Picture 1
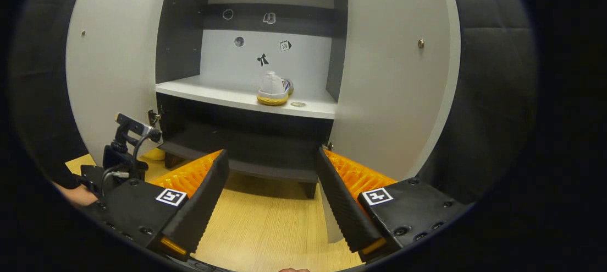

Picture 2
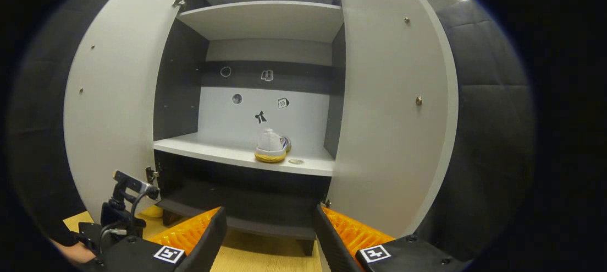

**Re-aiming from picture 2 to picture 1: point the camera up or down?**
down

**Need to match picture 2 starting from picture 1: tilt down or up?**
up

